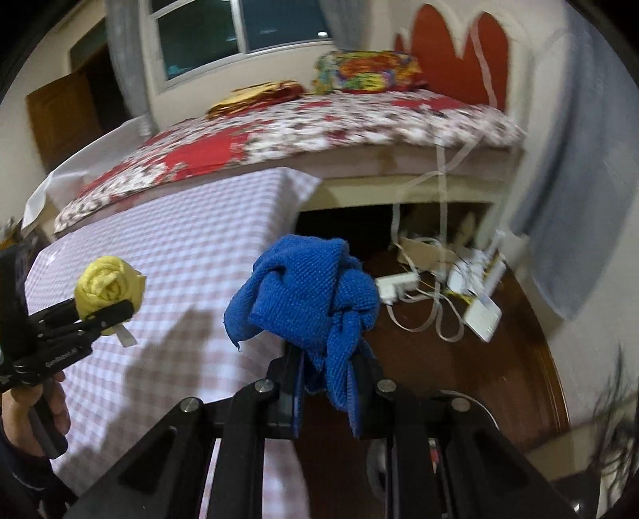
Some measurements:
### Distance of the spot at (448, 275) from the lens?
791 millimeters

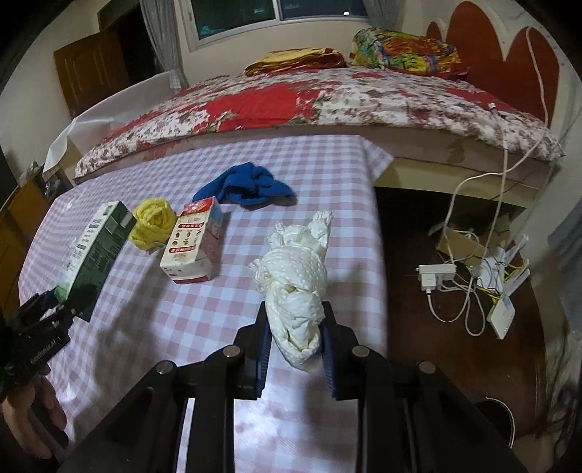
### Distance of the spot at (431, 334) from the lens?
543 millimeters

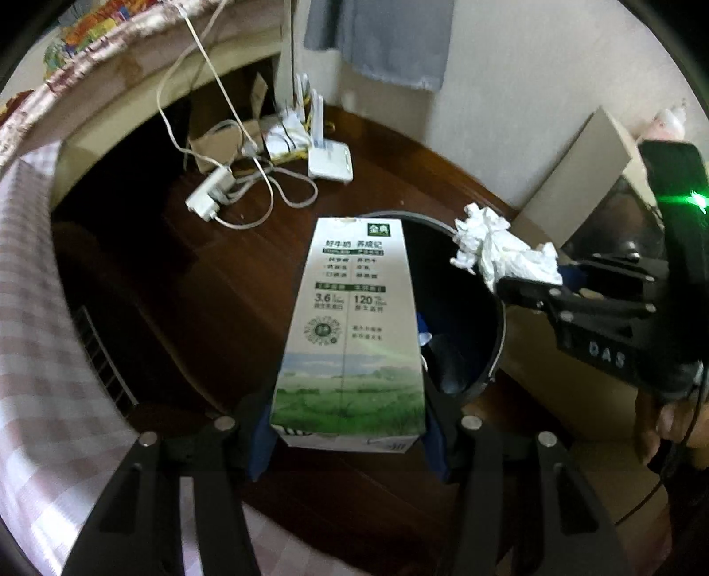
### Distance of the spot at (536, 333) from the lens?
326 millimeters

